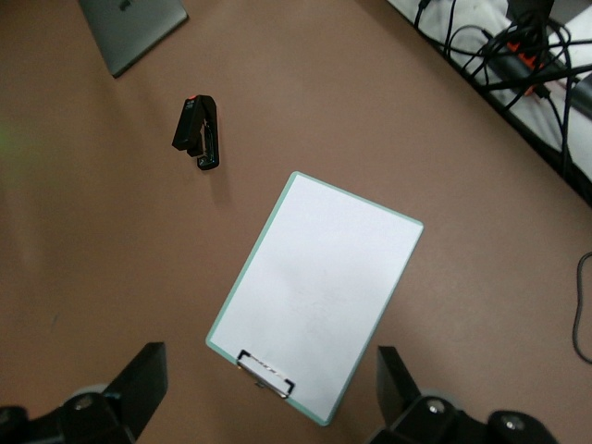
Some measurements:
Input: Distance of the surface at (281, 243) from the lens? Roughly is fine. Write numbers in words.
Output: fifty-six centimetres
Input: Please tell me the depth of the surface at (275, 107) as seen from the camera. Roughly is fine. Write numbers in words.
Output: sixty-three centimetres
Input: Is the surface at (29, 45) further back in the scene than the surface at (486, 143)? (Y/N)
Output: Y
Input: What distance separates the surface at (258, 110) from the camera? Roughly is fine. Write numbers in words.
Output: sixty-four centimetres
